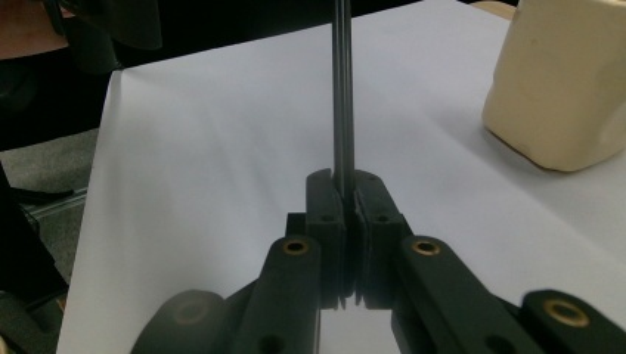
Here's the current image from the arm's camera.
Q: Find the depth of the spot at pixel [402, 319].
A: Depth: 0.07 m.
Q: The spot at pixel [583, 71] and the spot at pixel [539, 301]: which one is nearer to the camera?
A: The spot at pixel [539, 301] is nearer the lens.
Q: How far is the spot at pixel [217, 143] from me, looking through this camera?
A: Maybe 0.28 m.
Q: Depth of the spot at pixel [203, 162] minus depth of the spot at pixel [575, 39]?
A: Just about 0.09 m.
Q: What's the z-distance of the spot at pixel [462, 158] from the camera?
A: 0.24 m from the camera.
